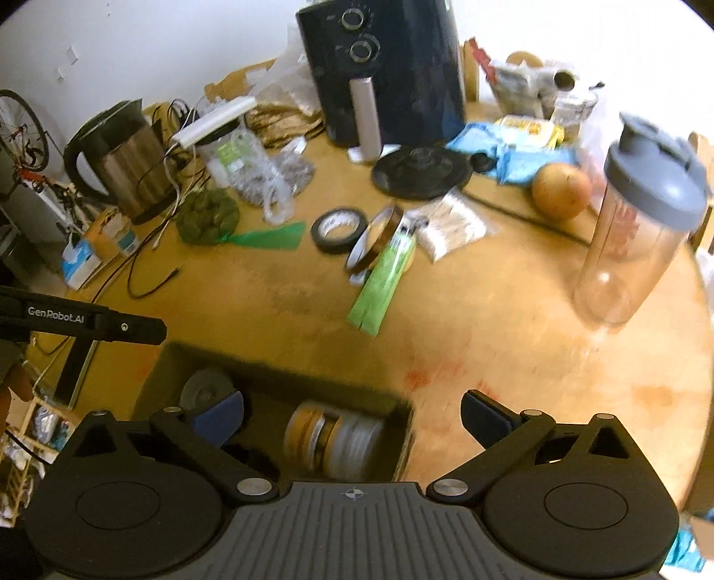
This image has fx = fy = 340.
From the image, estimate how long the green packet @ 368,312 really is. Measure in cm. About 10.8 cm
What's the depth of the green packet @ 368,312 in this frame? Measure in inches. About 12.7 in
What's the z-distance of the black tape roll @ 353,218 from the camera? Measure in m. About 0.398 m
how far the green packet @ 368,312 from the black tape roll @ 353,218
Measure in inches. About 5.4 in
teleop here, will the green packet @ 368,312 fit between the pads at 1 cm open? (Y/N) N
